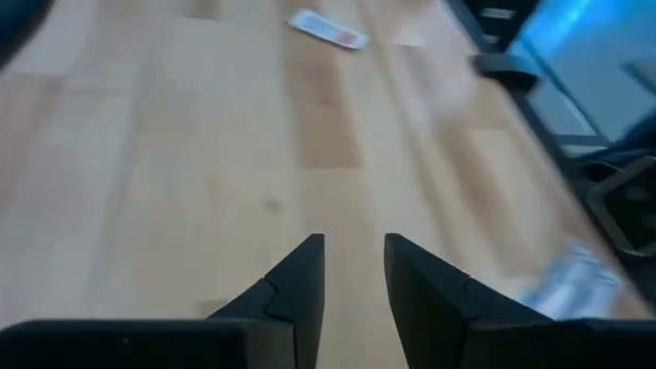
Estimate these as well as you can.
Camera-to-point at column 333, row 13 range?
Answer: 32.7 cm
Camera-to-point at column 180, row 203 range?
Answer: 18.1 cm
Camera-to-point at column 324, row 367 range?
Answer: 14.7 cm
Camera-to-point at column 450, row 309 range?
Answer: 6.3 cm
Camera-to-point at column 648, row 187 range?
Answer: 19.0 cm
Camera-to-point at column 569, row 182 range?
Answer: 24.5 cm
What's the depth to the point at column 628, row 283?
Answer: 20.2 cm
